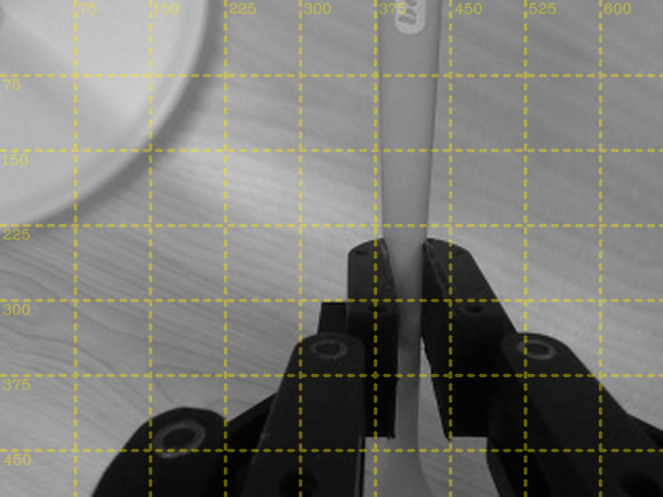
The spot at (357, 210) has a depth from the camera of 19.1 centimeters.
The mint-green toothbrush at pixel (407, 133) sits 8.4 centimeters from the camera.
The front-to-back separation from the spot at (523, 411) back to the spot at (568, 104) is 12.8 centimeters.
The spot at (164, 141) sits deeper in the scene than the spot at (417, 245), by 11.1 centimeters.
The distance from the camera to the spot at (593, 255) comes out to 17.5 centimeters.
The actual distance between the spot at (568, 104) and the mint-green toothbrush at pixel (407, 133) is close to 14.3 centimeters.
